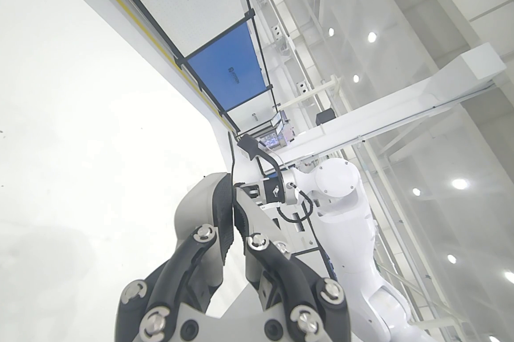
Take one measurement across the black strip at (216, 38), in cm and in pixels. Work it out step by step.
True span ≈ 89.0 cm
Opposite edges: (185, 61), (254, 11)
Apparent span = √((254 - 185)² + (61 - 11)²) = 85 px
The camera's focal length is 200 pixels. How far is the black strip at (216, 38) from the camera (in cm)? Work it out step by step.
Depth = focal length · true span / apparent span = 200 · 89.0 / 85 = 209.4 cm
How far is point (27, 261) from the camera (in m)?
0.155
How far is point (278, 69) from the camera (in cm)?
460.5
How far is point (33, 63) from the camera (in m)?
0.214
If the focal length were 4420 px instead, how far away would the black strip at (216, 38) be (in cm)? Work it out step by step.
Depth = focal length · true span / apparent span = 4420 · 89.0 / 85 = 4628.0 cm
